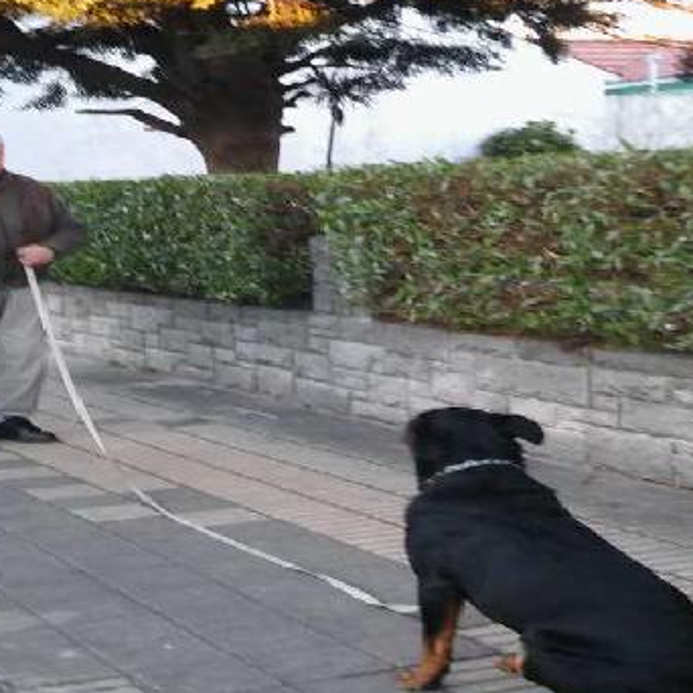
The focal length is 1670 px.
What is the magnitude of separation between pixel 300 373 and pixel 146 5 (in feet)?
16.2

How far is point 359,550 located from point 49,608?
143cm

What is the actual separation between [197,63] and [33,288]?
23.7 ft

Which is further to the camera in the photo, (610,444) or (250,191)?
(250,191)

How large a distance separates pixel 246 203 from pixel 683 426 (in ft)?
15.1

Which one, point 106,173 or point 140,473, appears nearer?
point 140,473

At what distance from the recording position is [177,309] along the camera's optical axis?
41.8 ft

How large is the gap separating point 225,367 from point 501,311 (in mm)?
3509

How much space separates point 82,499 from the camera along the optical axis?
7.96m

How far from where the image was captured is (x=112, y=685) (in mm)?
4976

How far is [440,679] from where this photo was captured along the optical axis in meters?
4.86

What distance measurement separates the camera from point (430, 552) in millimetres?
4741

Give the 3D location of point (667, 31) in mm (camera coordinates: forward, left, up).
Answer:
(14596, -2794, 2742)

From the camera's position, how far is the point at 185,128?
17.6m

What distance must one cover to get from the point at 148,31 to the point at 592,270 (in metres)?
9.11

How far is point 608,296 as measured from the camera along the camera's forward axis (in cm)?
816

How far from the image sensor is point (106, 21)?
14931 mm

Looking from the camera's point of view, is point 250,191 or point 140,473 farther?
point 250,191

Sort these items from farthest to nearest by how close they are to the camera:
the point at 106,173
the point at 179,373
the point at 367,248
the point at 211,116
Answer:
1. the point at 106,173
2. the point at 211,116
3. the point at 179,373
4. the point at 367,248

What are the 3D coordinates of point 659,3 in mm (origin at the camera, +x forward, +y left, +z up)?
(13396, -2500, 2743)

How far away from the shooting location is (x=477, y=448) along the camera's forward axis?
498cm

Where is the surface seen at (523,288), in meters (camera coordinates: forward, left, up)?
(8.84, -0.94, 0.30)

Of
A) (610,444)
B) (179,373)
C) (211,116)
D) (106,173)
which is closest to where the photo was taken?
(610,444)
